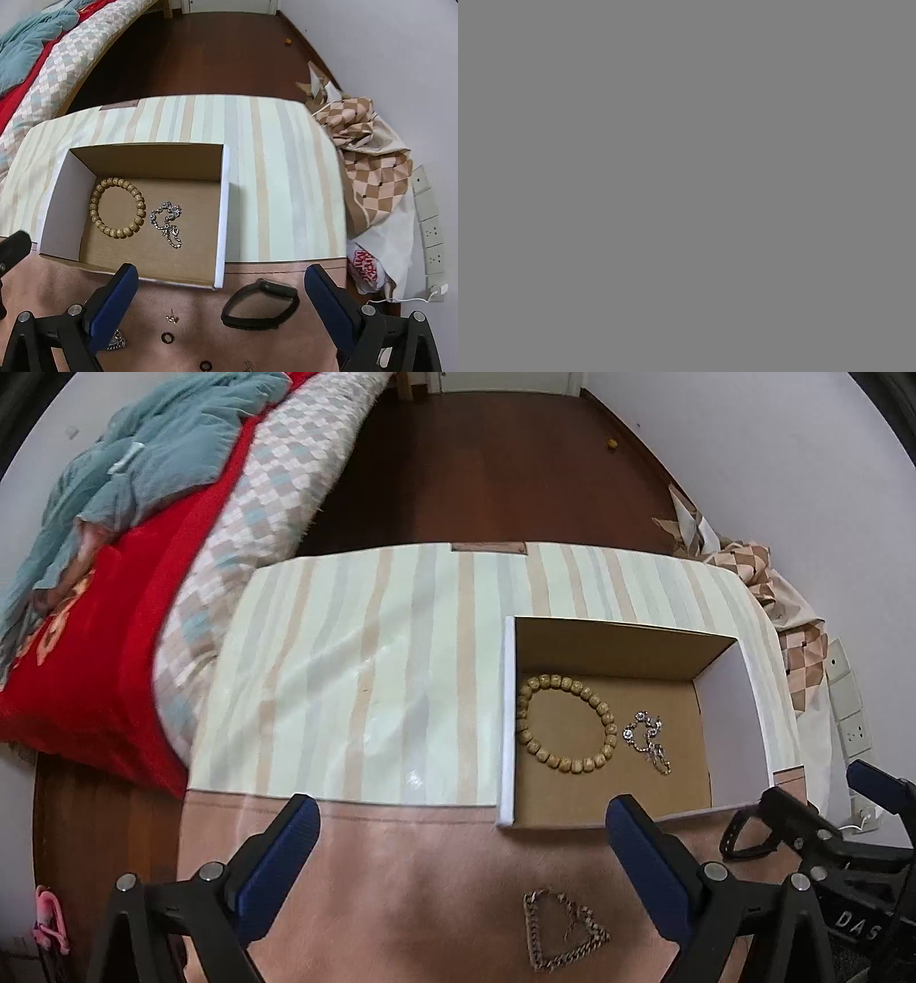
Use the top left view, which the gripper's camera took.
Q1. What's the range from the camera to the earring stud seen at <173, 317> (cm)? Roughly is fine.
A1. 17 cm.

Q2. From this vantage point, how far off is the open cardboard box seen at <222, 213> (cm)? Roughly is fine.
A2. Around 15 cm.

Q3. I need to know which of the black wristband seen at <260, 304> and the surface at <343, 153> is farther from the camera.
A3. The surface at <343, 153>, by depth.

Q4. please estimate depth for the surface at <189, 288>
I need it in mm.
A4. Roughly 187 mm from the viewpoint.

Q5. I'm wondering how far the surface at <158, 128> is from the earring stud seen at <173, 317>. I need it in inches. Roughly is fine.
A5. 9 in

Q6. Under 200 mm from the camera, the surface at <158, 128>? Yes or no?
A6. no

